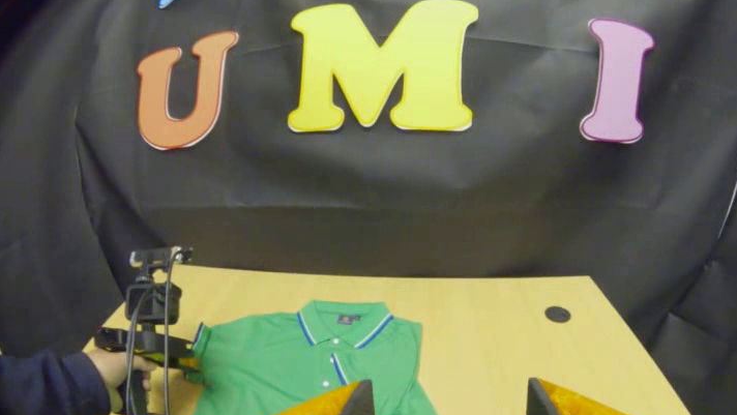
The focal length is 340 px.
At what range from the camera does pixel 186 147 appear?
0.68 metres

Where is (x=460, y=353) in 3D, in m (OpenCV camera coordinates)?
(0.142, 0.272, 0.481)

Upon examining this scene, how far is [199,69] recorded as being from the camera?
632 mm

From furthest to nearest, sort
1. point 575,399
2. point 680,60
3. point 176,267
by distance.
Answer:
point 176,267 → point 680,60 → point 575,399

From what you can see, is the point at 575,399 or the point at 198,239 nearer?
the point at 575,399

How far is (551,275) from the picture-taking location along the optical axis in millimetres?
686

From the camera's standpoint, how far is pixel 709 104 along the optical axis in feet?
1.45

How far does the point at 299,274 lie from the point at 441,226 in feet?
1.16

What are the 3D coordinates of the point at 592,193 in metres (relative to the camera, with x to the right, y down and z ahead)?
(0.468, -0.048, 0.589)

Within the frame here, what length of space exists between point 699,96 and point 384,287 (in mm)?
930

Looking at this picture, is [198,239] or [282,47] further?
[198,239]

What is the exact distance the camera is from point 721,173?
0.47 m

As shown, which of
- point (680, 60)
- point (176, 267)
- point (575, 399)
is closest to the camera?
point (575, 399)

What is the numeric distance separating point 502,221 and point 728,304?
672mm

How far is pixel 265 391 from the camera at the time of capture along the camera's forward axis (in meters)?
0.41

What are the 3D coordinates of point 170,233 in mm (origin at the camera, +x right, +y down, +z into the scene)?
(-531, 56, 759)

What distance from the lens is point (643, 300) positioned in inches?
24.93

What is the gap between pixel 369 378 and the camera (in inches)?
17.13

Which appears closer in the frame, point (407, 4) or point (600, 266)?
point (407, 4)

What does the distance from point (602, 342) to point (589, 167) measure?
405 millimetres

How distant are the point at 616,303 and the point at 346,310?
69.5cm

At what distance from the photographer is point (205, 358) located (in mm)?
480

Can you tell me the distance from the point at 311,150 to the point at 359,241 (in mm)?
240
